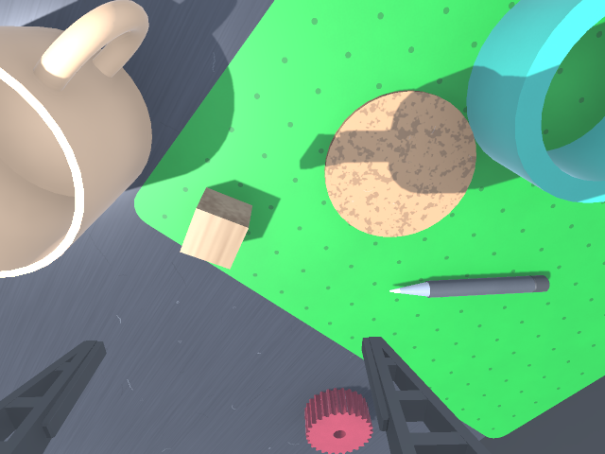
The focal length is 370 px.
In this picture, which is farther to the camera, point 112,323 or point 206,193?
point 112,323

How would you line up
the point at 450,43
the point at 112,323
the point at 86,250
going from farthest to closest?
1. the point at 112,323
2. the point at 86,250
3. the point at 450,43

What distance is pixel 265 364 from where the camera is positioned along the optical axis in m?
0.289

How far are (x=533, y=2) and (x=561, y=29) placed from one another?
3.6cm

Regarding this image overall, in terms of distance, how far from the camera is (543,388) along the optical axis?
31.7cm

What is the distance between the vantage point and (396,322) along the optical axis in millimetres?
274

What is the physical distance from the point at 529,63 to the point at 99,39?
6.38 inches

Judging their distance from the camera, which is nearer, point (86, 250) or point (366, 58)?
point (366, 58)

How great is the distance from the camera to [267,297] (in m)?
0.258

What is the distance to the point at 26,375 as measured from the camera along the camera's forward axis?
11.11 inches

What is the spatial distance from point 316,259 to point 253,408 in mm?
155

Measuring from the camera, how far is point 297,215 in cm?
22.9

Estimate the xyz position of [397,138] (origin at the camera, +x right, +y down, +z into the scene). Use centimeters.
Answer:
(5.3, -4.9, 20.5)

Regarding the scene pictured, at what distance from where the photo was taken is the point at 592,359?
0.303 meters

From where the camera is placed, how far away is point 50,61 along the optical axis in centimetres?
12.2

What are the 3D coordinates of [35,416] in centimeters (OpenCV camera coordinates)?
(-6.4, 4.5, 8.9)

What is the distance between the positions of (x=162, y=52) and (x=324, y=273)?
160 mm
